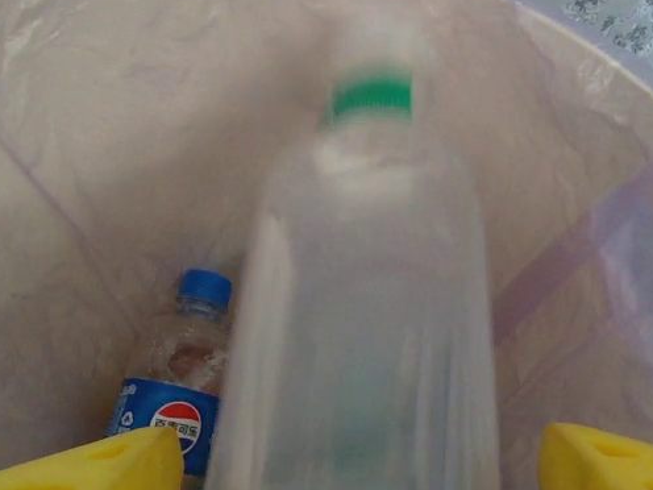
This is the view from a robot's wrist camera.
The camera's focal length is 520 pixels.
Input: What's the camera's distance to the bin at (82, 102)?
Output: 20.6 centimeters.
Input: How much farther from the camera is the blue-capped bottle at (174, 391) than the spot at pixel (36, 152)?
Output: 6.6 centimeters.
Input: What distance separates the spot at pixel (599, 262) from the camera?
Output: 18.4 centimeters.
